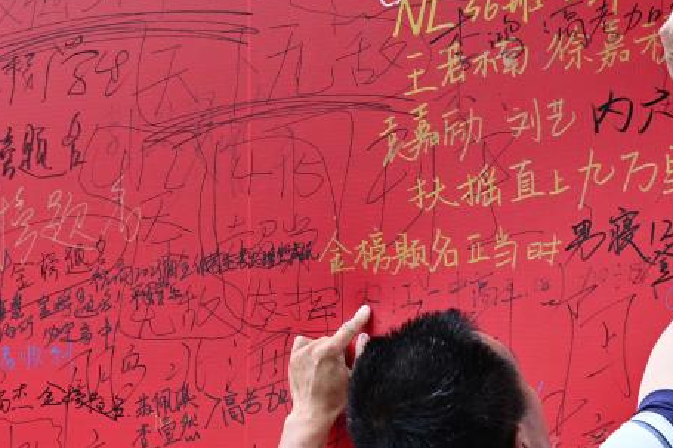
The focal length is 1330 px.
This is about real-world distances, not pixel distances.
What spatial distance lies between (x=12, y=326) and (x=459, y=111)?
82 centimetres

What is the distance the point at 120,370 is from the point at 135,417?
0.26 ft

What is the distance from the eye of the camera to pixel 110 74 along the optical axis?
7.19ft

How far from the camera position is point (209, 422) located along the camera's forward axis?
6.93 ft

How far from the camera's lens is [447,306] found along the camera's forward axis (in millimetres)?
2019

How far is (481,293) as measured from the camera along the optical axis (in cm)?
201

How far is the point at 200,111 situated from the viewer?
7.06 ft

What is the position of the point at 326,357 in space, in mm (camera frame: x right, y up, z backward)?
(-16, -200, -2025)

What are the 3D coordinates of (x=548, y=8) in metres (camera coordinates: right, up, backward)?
(0.32, 0.33, -2.01)

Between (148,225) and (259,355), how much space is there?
0.28 meters

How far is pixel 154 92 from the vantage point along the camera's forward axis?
217 cm

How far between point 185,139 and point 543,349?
0.66m

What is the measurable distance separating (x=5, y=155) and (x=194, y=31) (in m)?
0.39

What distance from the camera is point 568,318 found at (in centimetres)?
197

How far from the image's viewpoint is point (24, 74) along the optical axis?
7.33ft

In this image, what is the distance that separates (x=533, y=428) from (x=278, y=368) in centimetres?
62

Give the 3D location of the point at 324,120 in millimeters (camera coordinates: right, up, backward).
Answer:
(-19, 163, -2092)

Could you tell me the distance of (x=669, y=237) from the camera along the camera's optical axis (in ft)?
6.32
